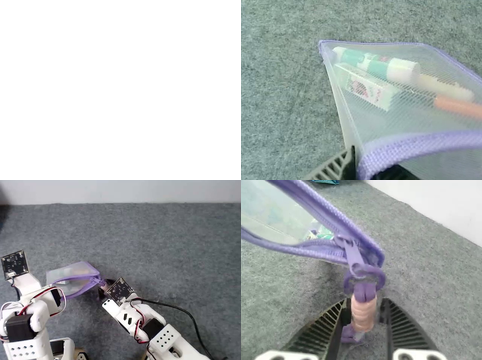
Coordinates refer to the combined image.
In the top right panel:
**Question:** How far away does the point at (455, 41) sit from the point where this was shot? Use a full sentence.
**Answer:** The depth of the point at (455, 41) is 0.321 m.

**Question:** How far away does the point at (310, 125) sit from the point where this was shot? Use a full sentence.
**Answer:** The depth of the point at (310, 125) is 0.276 m.

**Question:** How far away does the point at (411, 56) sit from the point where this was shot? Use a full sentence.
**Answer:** The depth of the point at (411, 56) is 0.297 m.

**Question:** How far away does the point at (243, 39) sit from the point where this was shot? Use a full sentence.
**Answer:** The depth of the point at (243, 39) is 0.296 m.

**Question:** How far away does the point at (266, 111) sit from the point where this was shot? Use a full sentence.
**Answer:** The depth of the point at (266, 111) is 0.276 m.

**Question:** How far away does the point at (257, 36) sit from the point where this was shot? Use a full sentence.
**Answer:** The depth of the point at (257, 36) is 0.298 m.

